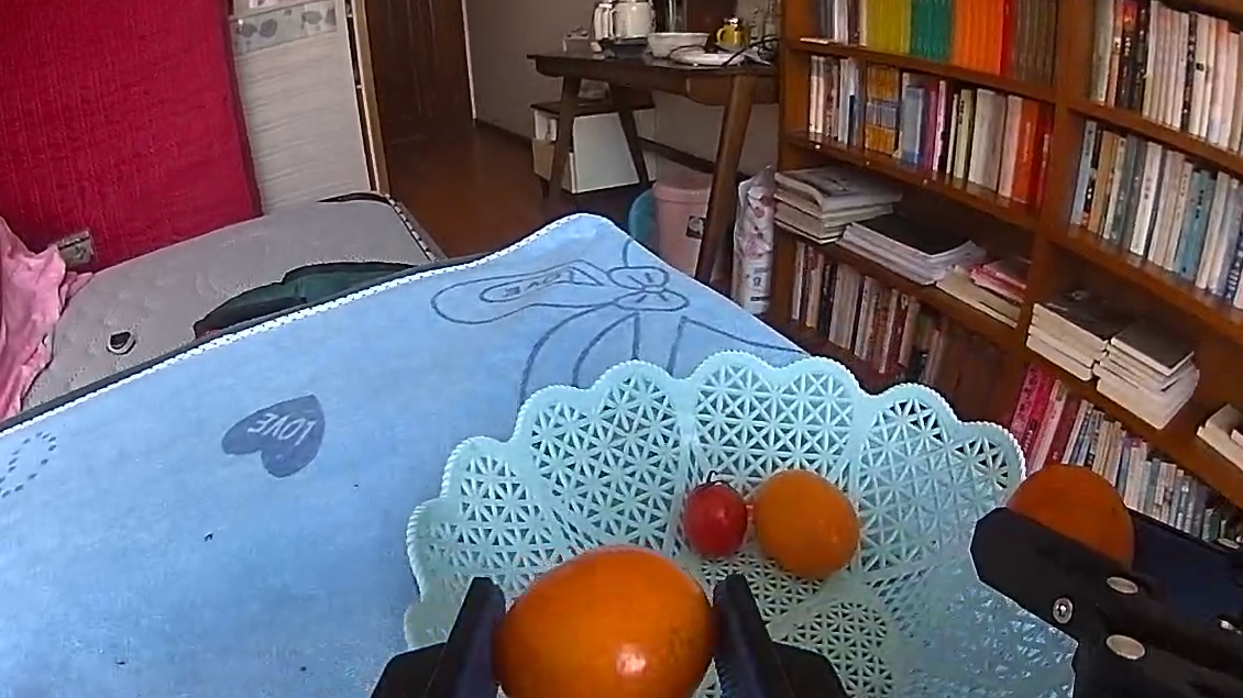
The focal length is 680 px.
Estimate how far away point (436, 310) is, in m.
0.442
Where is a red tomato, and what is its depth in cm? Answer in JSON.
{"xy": [715, 518], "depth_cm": 24.3}
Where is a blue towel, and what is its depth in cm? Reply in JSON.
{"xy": [172, 557], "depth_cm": 26.3}
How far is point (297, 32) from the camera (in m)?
2.538
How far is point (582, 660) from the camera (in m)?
0.098
